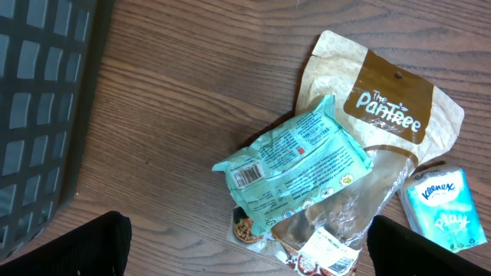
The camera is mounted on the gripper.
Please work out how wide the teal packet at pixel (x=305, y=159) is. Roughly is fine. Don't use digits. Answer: seven centimetres
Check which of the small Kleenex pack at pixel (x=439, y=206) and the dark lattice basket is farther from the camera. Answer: the small Kleenex pack
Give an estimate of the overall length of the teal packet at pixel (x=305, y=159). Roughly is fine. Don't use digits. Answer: eleven centimetres
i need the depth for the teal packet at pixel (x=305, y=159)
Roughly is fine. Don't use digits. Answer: twenty-one centimetres
